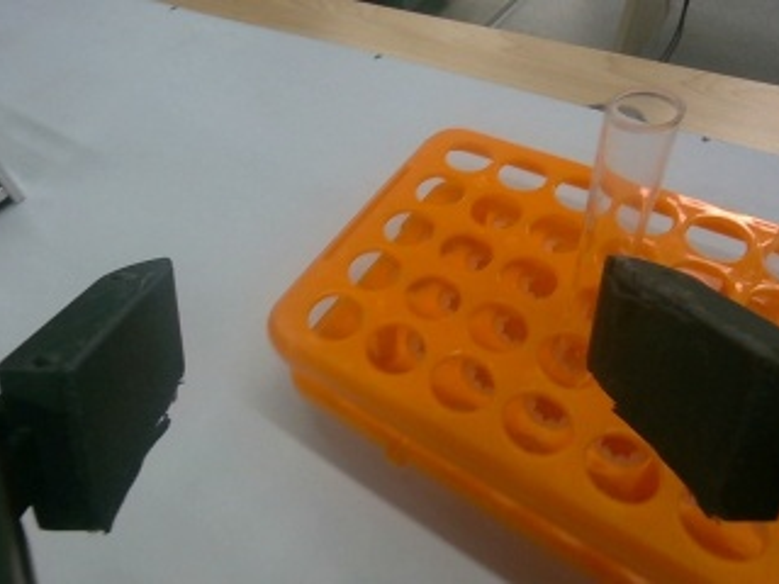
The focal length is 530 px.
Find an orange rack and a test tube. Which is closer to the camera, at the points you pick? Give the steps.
Orange rack: at (422, 332), depth ≈ 16.2 cm
Test tube: at (643, 115), depth ≈ 11.2 cm
Comparison: 11.2 < 16.2
Answer: test tube
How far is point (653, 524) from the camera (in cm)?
12.4
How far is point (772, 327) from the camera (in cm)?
6.8
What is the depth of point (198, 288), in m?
0.246
